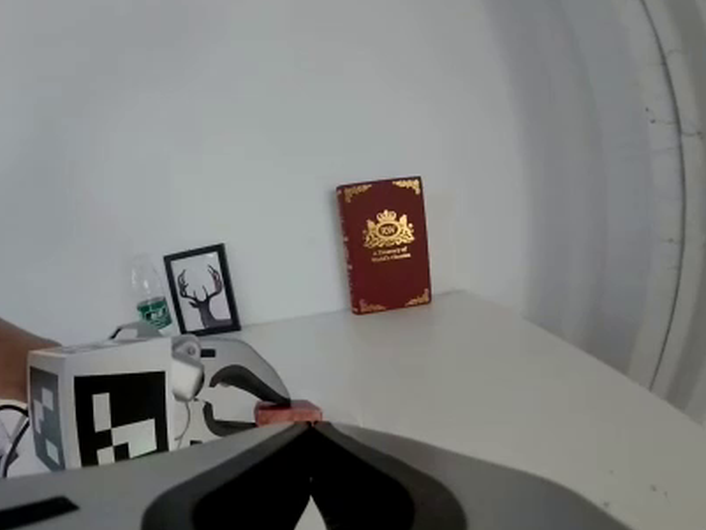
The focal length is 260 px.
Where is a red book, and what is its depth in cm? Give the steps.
Position in the image: (379, 215)
Edges: (345, 250), (427, 240)
Apparent size = √((427 - 345)² + (250 - 240)²) = 83 px
True size ≈ 17.3 cm
Distance = focal length × true size / apparent size = 260 × 17.3 / 83 = 54.2 cm
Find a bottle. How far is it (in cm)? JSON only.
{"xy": [148, 293], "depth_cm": 47.6}
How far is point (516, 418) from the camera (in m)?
0.210
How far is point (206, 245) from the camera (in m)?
0.555
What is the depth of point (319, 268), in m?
0.575
